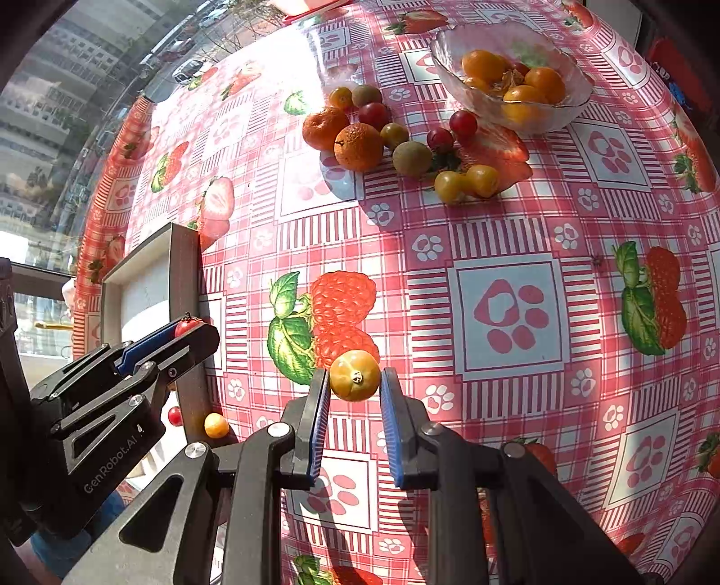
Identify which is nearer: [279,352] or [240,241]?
[279,352]

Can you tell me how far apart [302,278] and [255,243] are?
57mm

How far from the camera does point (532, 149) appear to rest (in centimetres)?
14.4

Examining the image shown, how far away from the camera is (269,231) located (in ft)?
0.681

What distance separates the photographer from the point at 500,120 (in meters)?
0.137

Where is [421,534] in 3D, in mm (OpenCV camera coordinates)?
(48, 159, 141)

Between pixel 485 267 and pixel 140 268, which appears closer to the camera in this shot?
pixel 485 267

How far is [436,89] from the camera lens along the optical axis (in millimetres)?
174

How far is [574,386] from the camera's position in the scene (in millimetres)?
123

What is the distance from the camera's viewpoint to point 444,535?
3.9 centimetres

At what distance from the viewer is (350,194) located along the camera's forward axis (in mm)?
187

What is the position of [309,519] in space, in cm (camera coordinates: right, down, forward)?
(-3.4, 16.6, 16.9)

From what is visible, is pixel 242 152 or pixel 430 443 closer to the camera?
pixel 430 443

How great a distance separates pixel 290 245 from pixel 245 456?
162 millimetres

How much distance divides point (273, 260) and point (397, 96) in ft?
0.577

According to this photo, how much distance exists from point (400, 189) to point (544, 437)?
0.188m

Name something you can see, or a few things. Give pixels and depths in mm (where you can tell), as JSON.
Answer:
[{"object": "tablecloth", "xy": [509, 252], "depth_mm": 147}, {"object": "glass bowl", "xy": [558, 106]}, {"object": "yellow-orange cherry tomato", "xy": [354, 376], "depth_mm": 111}]

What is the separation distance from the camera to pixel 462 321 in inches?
6.02
